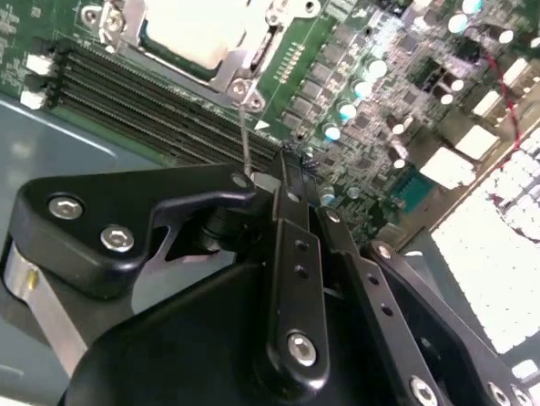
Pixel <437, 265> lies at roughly 19 centimetres from the camera.
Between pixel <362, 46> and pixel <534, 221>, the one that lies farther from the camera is pixel <362, 46>.
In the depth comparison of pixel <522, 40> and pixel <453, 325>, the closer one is pixel <453, 325>.
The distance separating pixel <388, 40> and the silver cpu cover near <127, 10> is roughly 13 centimetres.
